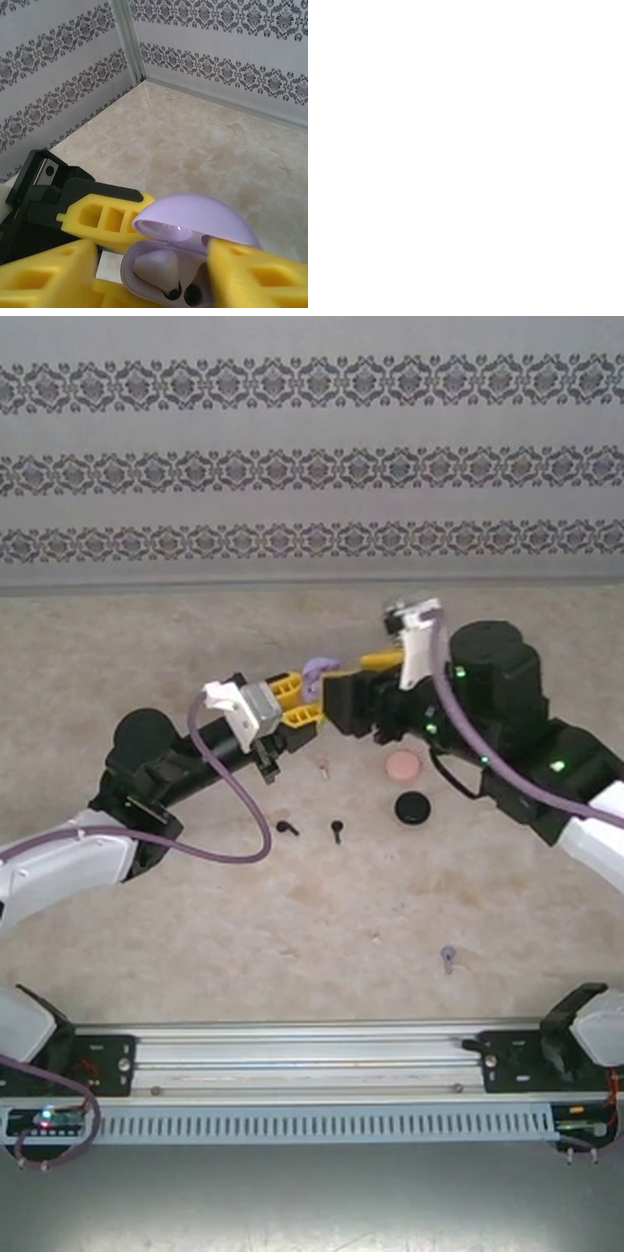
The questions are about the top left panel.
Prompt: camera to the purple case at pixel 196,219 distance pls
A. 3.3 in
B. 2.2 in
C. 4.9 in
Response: A. 3.3 in

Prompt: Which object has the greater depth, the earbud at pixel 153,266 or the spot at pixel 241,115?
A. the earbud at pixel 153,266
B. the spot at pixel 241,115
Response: B. the spot at pixel 241,115

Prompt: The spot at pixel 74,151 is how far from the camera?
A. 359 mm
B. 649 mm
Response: B. 649 mm

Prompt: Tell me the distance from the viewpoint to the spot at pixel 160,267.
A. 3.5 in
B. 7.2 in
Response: A. 3.5 in

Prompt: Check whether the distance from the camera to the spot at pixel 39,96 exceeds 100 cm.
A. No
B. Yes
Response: A. No

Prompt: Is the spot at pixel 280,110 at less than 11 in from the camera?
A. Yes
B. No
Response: B. No

